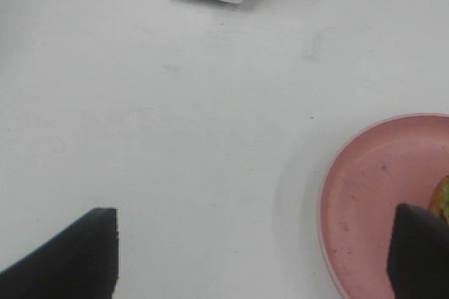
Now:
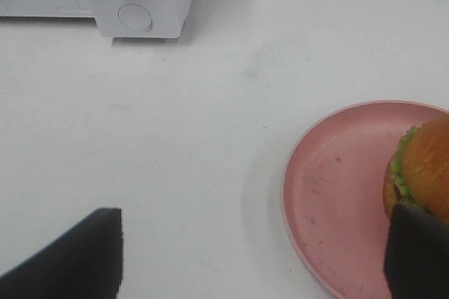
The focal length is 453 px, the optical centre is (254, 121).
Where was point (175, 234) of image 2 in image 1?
[205, 211]
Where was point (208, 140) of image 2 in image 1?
[253, 119]
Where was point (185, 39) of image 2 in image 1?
[247, 6]
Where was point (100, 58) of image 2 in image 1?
[158, 11]
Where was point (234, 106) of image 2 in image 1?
[286, 88]
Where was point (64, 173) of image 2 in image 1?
[106, 126]
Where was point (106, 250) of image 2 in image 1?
on the gripper
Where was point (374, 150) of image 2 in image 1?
[424, 165]
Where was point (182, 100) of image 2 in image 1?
[233, 71]
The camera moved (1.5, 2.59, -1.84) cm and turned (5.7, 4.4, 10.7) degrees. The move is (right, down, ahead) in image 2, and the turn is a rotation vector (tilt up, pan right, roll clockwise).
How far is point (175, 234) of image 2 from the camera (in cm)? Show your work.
Match in image 1: (205, 211)
Lens distortion: small
Corrected for the turn = (205, 211) rotated by (-5.7, -4.4, -10.7) degrees = (190, 271)
Disparity in y = 271 - 234 = 37 px
Pixels from centre = 271 - 121 = 150 px
Depth = (focal length · move down - pixels from centre · move ahead) / disparity = (453 · 2.59 - 150 · (-1.84)) / 37 = (1173.27 - (-276)) / 37 = 1449.27 / 37 = 39.2 cm
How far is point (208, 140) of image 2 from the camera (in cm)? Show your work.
Match in image 1: (253, 119)
Lens distortion: small
Corrected for the turn = (253, 119) rotated by (-5.7, -4.4, -10.7) degrees = (222, 168)
Disparity in y = 168 - 140 = 28 px
Pixels from centre = 168 - 121 = 47 px
Depth = (focal length · move down - pixels from centre · move ahead) / disparity = (453 · 2.59 - 47 · (-1.84)) / 28 = (1173.27 - (-86.48)) / 28 = 1259.75 / 28 = 45.0 cm
